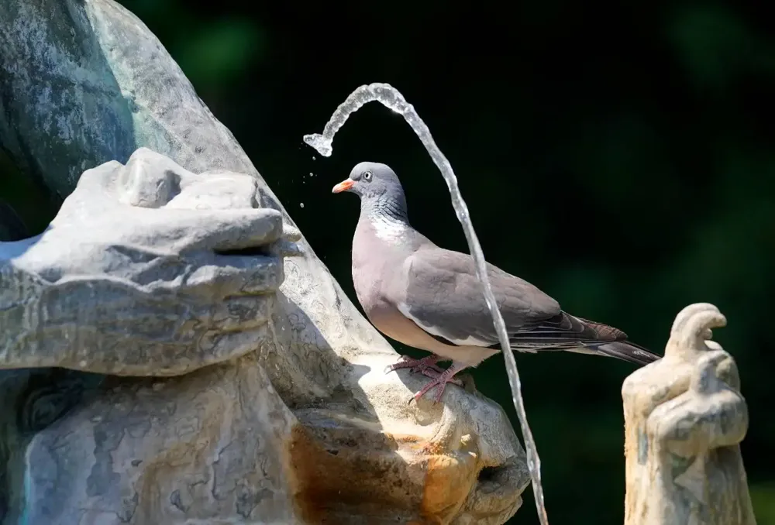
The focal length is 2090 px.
The distance from pixel x=34, y=379 to the gray bird at x=451, y=294 is 0.47 m.
In the comparison between the gray bird and pixel x=635, y=437, the closer to the camera is pixel x=635, y=437.
In camera coordinates, pixel x=34, y=379 has a depth of 1.95 m.
The segment joining pixel x=129, y=64 and pixel x=23, y=20 has a length of 0.12 m.
Looking through the camera, pixel x=23, y=20 is about 2.10 m away.
The camera is separated from pixel x=129, y=64 by 2.16 m.
